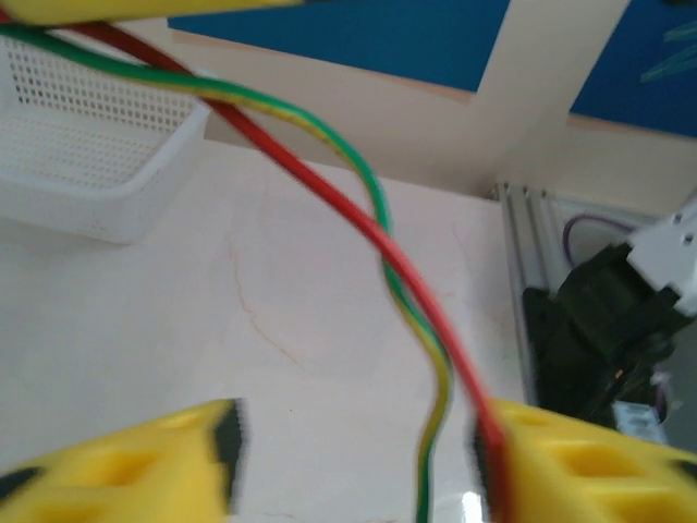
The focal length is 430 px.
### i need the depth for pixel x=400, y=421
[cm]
37.5

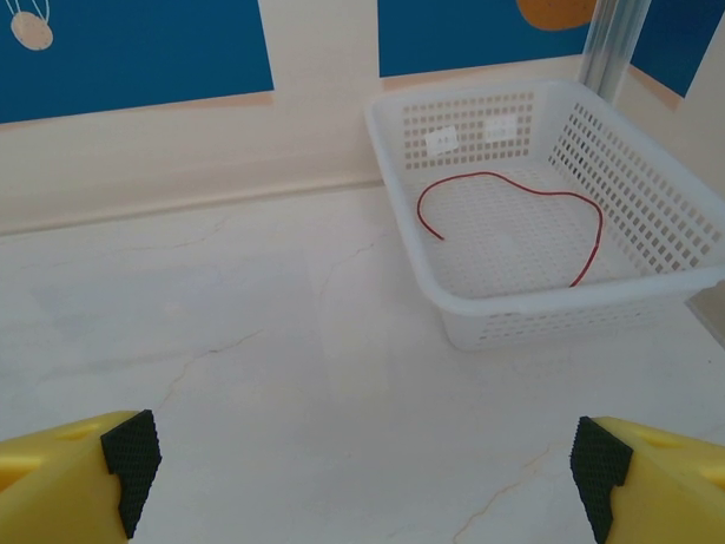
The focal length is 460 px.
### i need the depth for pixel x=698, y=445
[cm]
7.8

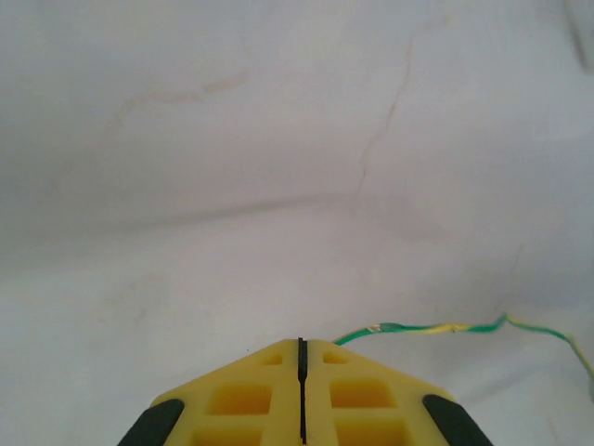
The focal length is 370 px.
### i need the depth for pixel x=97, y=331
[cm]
18.3

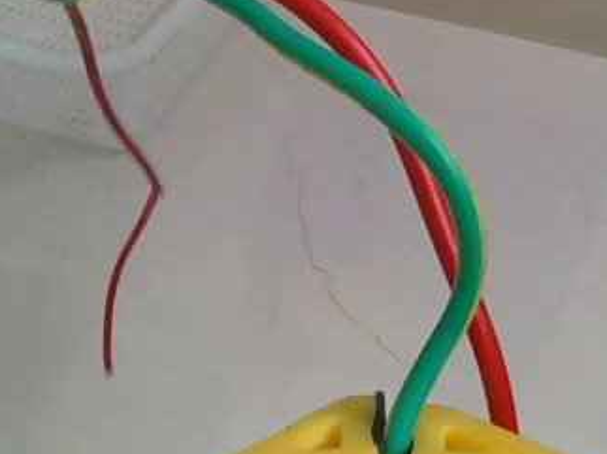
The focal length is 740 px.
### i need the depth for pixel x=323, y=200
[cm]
47.2

